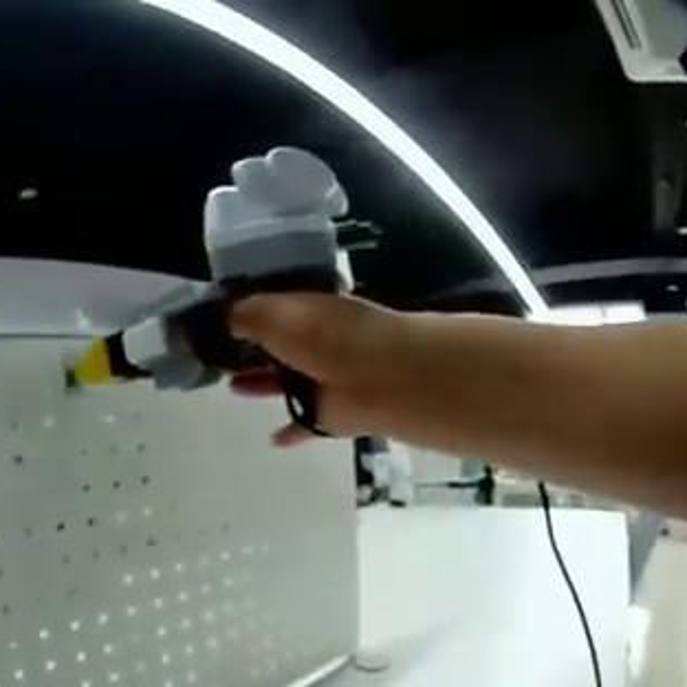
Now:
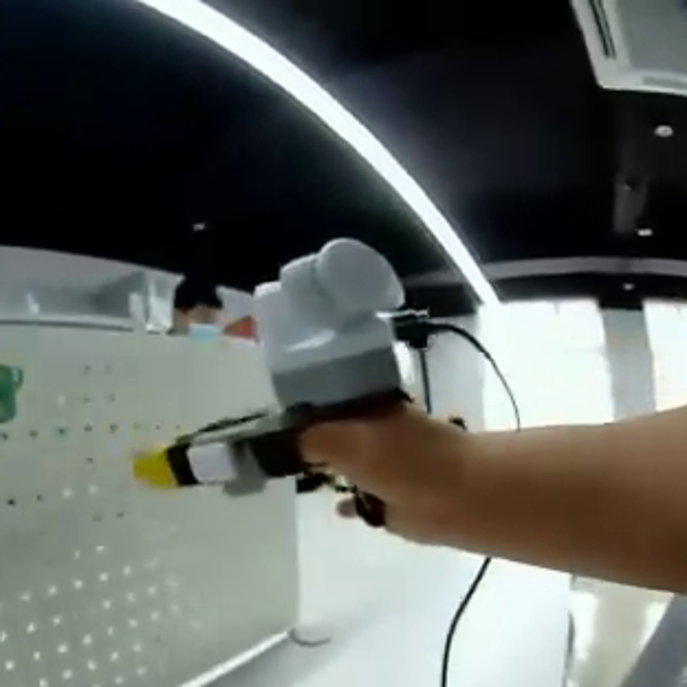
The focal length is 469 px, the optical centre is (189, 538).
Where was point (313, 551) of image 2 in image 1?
[371, 572]
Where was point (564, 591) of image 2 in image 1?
[619, 618]
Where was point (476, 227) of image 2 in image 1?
[521, 231]
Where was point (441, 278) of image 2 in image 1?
[488, 284]
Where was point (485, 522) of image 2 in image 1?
moved
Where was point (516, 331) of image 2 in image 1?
hidden
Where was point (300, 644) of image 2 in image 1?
[360, 669]
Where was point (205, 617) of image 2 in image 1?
[263, 644]
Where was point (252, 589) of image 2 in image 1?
[311, 613]
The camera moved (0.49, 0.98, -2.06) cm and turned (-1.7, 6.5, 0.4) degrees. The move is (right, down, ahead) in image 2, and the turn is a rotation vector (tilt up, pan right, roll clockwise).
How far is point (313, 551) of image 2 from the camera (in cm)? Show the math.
In image 1: (371, 572)
Lens distortion: too large to triangulate
Depth by eye ≈ 105.1 cm
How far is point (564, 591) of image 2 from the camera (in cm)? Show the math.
In image 1: (619, 618)
Lens distortion: too large to triangulate
Depth by eye ≈ 59.5 cm
